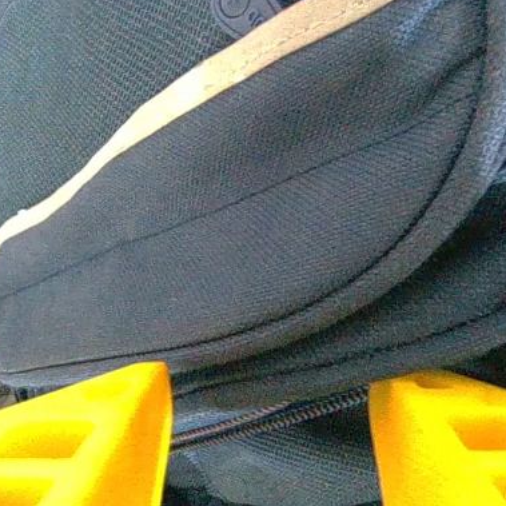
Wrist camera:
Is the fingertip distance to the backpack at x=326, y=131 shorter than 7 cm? Yes.
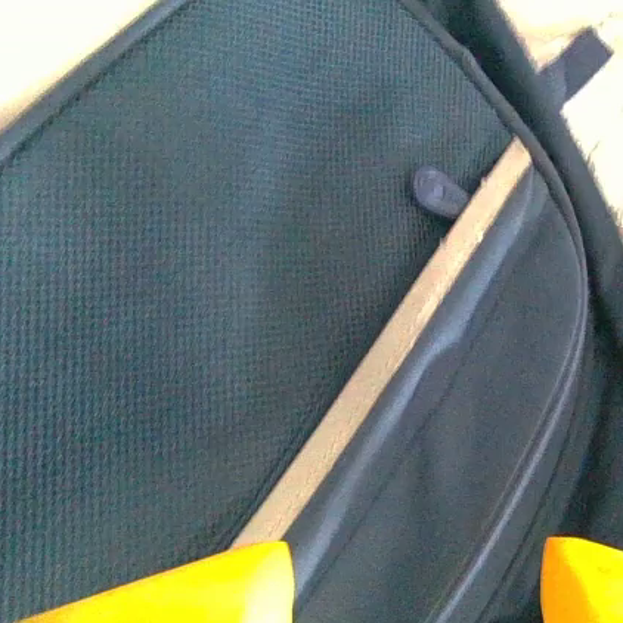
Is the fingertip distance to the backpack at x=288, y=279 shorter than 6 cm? No.
